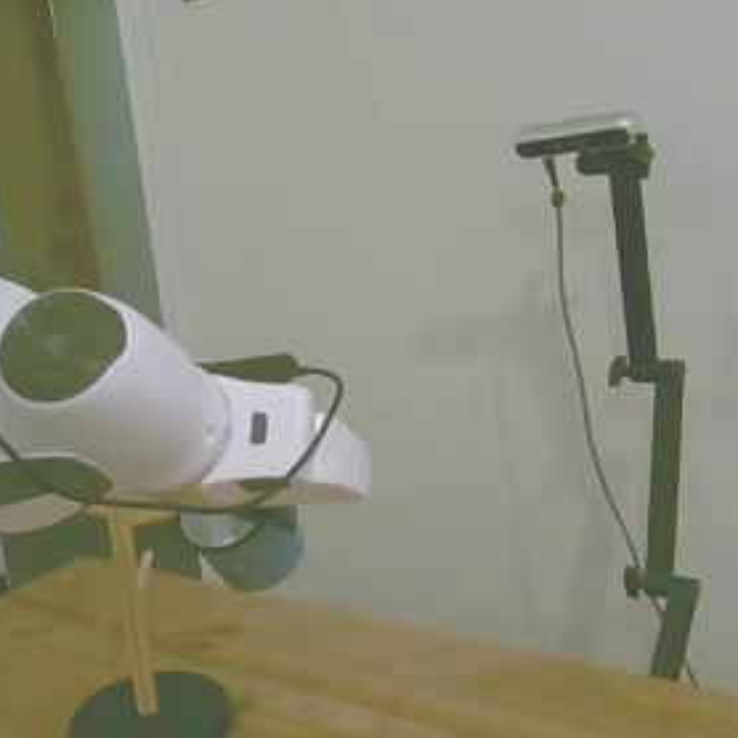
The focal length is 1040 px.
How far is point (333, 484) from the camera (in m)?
0.664
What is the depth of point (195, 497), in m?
0.651
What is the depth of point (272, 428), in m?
0.648
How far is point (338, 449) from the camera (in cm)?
67.1
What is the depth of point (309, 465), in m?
0.642
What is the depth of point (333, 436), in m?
0.671
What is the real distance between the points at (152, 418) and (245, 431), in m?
0.094
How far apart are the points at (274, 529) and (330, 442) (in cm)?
16.4
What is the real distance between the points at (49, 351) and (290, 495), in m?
0.227
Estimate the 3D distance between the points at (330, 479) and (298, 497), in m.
0.056
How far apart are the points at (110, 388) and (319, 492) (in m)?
0.206
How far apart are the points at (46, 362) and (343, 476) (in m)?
0.221
